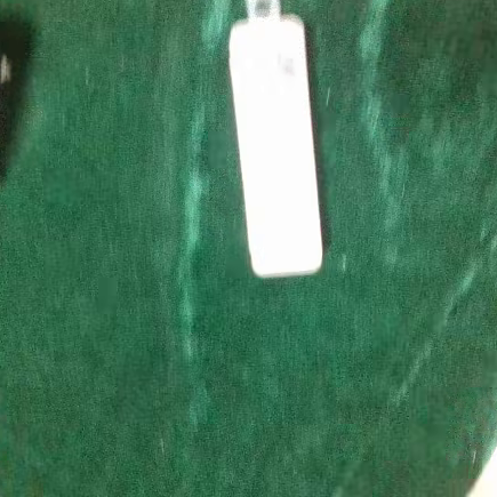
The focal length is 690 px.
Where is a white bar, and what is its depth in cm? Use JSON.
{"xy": [278, 145], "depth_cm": 35.2}
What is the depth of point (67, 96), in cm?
35.9
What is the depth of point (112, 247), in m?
0.37
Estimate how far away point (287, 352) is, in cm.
37.5
